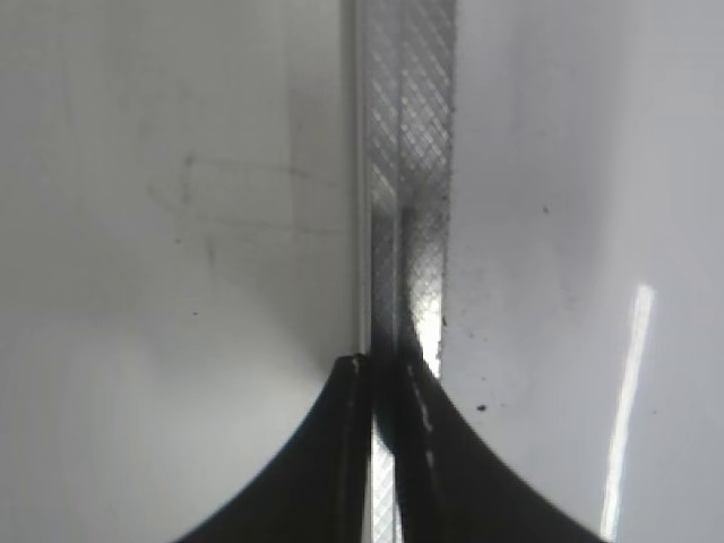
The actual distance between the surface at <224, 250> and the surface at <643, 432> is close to 4 inches.
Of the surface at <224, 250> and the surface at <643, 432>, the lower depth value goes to the surface at <224, 250>.
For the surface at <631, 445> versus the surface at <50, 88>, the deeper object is the surface at <631, 445>.
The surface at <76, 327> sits 4 inches from the camera.
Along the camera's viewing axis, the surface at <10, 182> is 4 inches out.
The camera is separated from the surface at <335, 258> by 5 inches.
